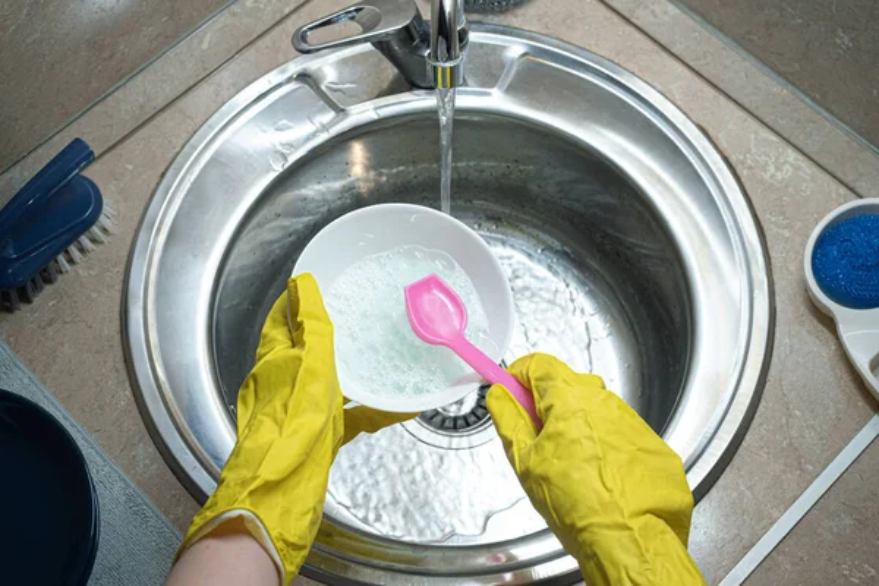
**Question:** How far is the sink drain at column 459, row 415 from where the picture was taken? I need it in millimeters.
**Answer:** 1061 millimetres

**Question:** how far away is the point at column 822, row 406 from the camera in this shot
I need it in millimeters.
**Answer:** 866 millimetres

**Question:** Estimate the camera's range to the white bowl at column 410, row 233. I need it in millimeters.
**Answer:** 954 millimetres

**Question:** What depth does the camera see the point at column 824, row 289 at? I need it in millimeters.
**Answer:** 883 millimetres

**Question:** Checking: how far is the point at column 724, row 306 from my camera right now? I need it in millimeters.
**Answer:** 911 millimetres

